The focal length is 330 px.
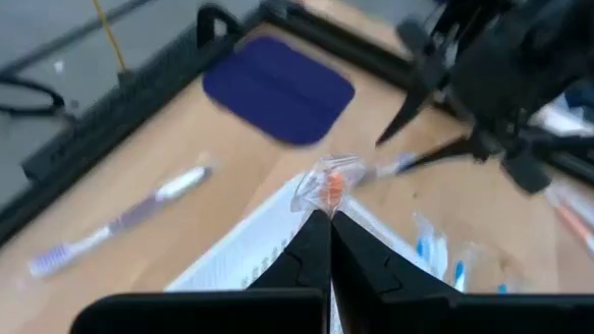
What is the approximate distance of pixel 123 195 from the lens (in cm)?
33.5

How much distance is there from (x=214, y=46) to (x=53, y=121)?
116.5 cm

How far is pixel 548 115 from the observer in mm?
570

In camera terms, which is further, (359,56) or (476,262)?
(359,56)

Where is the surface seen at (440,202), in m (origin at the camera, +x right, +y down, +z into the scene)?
(0.188, 0.046, 0.433)

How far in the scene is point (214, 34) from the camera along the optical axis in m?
0.508

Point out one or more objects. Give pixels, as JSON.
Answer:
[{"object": "wrapped orange toothbrush", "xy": [331, 185]}]

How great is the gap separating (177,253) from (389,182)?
26.9cm

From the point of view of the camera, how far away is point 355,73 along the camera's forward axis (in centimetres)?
54.2

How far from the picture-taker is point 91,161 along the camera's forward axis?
1.107 ft

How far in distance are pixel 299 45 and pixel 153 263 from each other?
1.318 feet

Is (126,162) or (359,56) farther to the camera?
(359,56)

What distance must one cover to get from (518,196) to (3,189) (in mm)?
1450

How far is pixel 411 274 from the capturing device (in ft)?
0.213

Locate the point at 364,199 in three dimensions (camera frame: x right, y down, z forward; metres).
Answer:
(0.082, 0.039, 0.406)

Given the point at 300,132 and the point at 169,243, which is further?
the point at 300,132

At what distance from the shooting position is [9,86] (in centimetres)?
128.1

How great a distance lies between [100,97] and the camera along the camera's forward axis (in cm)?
142.4
